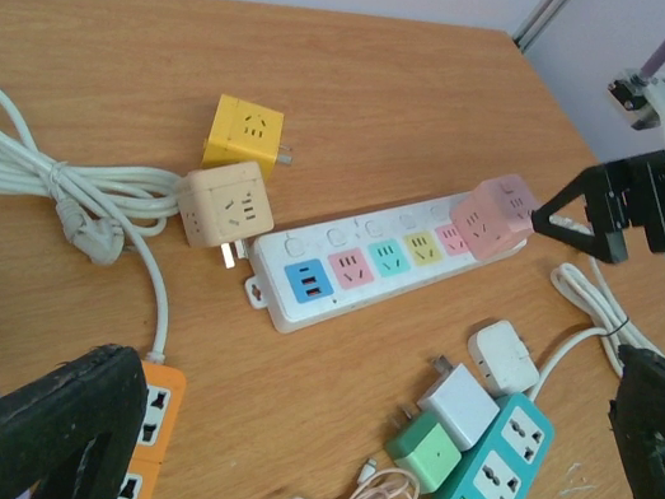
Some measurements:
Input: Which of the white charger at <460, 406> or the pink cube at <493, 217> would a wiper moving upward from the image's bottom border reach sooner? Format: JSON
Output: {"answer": "the white charger"}
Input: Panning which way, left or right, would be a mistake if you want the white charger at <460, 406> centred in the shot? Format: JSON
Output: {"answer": "left"}
